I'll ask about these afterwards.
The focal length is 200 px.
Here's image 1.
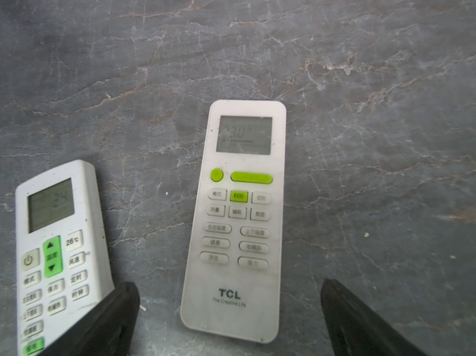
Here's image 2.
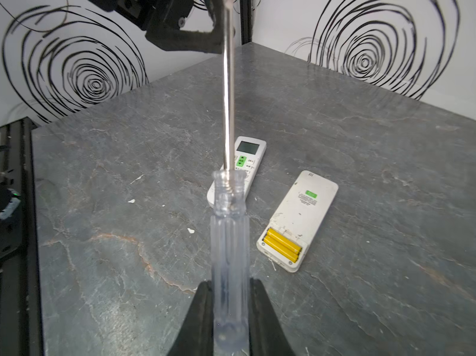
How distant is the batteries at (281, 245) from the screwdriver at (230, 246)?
Best guess: 17.9 cm.
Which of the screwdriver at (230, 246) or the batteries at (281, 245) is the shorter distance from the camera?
The screwdriver is in front.
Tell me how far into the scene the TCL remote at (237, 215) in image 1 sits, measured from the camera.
Its depth is about 12.2 cm.
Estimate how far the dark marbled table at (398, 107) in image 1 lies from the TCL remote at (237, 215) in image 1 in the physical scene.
About 13.9 cm, straight-line.
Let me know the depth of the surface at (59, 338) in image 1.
5.9 cm from the camera.
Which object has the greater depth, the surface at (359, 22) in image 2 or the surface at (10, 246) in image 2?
The surface at (359, 22) in image 2 is the farther one.
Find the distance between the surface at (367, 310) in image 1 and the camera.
7.3 cm or so.
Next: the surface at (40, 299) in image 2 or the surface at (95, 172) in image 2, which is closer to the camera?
That would be the surface at (40, 299) in image 2.
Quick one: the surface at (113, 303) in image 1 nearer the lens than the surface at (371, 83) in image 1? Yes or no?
Yes
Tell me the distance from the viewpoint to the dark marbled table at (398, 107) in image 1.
Looks like 15.0 cm.
